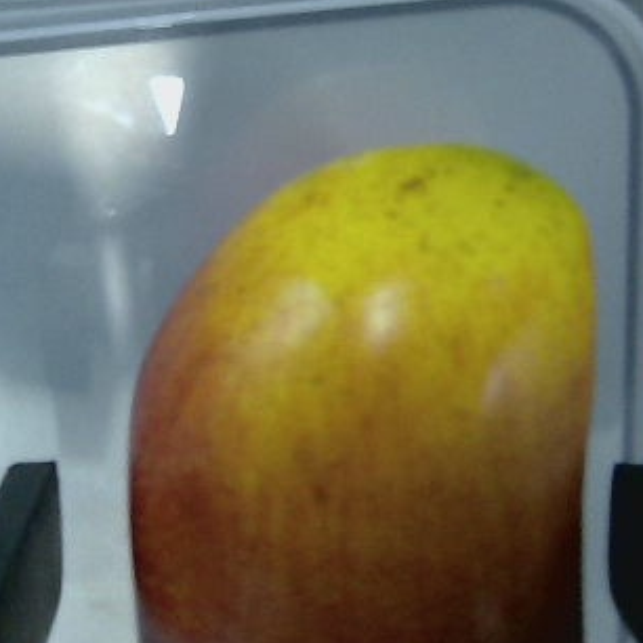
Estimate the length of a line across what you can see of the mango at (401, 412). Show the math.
Actual size: about 6.3 cm
Opposite edges: (135, 412), (591, 412)
Apparent size = 591 - 135 = 456 px
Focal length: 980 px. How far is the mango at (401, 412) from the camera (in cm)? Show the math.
Depth = focal length * actual size / apparent size = 980 * 6.3 / 456 = 13.5 cm
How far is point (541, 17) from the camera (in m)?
0.171
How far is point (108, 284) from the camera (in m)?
0.185
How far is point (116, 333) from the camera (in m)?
0.189
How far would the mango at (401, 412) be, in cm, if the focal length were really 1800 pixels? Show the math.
Depth = focal length * actual size / apparent size = 1800 * 6.3 / 456 = 24.9 cm
